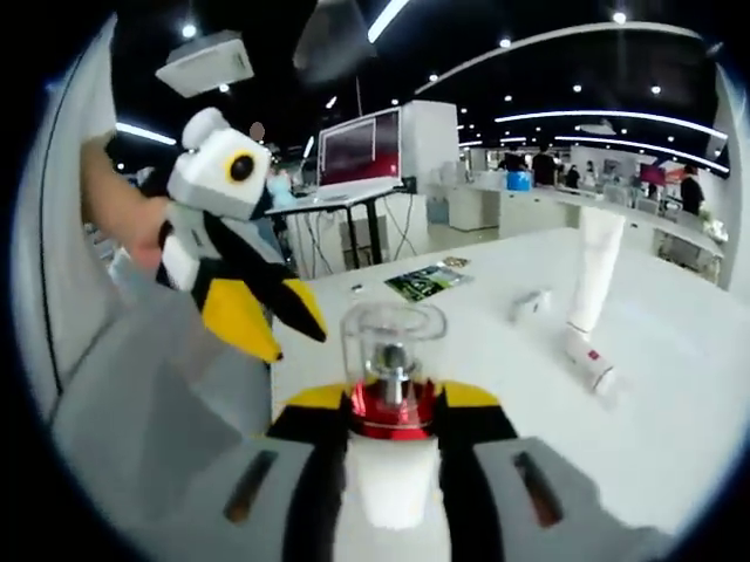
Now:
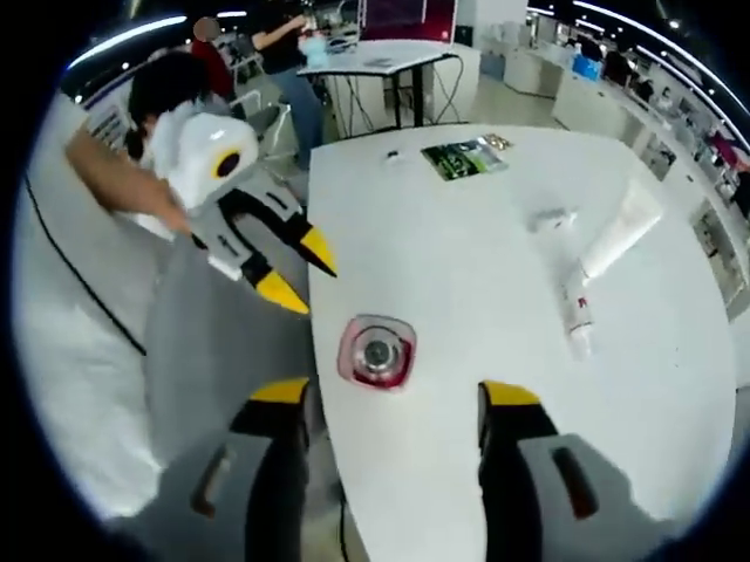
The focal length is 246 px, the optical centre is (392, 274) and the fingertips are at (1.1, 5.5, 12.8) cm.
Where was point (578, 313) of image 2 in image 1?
[593, 366]
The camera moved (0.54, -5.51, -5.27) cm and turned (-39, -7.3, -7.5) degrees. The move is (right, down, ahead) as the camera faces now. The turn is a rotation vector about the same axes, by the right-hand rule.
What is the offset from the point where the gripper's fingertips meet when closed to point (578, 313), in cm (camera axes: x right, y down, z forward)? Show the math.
Match in image 1: (593, 366)
Lens distortion: too large to triangulate
Depth by eye ≈ 25.1 cm
Right of the camera ≈ 24.3 cm
Down from the camera ≈ 5.0 cm
From the fingertips = (right, down, depth) − fingertips = (24.3, 5.0, 25.1) − (1.1, 5.5, 12.8) = (23.2, -0.5, 12.3) cm
Is that point where the fingertips would close? no
